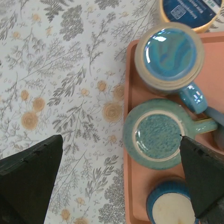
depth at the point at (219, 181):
8.4cm
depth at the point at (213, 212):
9.0cm
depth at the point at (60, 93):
42.0cm
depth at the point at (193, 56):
23.3cm
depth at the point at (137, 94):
36.3cm
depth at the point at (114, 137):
39.1cm
